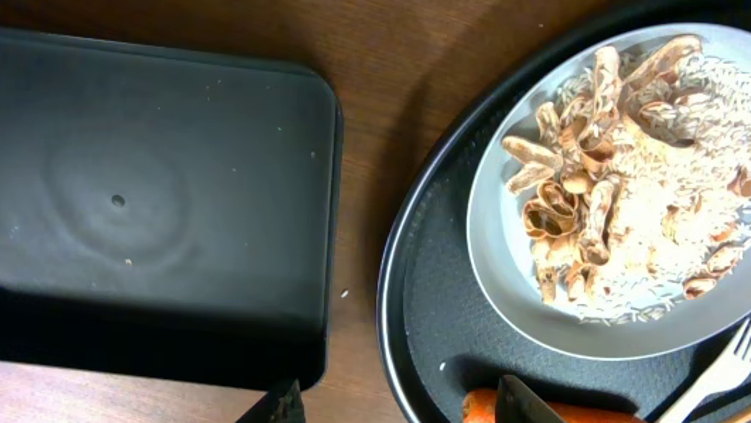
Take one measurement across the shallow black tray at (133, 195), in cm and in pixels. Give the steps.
Physical span ≈ 18.7 cm
Edges: (117, 372), (154, 49)
Span in pixels = √((154 - 117)² + (372 - 49)²) = 325 px
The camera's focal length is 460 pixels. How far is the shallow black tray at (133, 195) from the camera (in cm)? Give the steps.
Depth = focal length × physical span / span in pixels = 460 × 18.7 / 325 = 26.5 cm
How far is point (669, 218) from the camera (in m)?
0.238
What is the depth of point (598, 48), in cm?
20.6
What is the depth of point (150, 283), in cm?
29.0
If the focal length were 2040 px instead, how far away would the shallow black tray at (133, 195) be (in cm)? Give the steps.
Depth = focal length × physical span / span in pixels = 2040 × 18.7 / 325 = 117.4 cm
